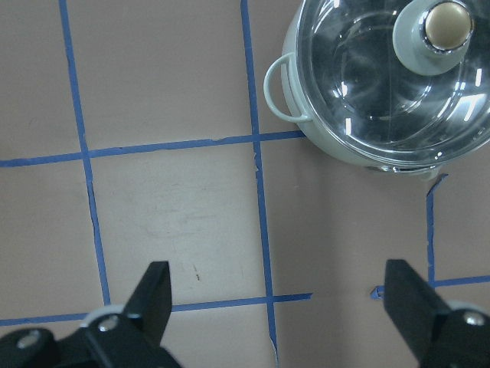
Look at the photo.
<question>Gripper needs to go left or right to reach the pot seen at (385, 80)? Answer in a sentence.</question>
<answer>To reach the pot seen at (385, 80), the hand has to go right.</answer>
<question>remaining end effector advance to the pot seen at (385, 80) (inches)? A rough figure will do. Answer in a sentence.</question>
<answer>Only counting the approach direction, the pot seen at (385, 80) is forward of the fingertip plane by 11 inches.</answer>
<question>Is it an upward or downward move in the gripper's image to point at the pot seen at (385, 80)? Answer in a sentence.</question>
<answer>Judging by the wrist camera, the tool tip reaches alignment with the pot seen at (385, 80) by moving up.</answer>
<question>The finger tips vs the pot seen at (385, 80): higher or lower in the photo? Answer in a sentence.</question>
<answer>In the photo, the finger tips appear lower than the pot seen at (385, 80).</answer>
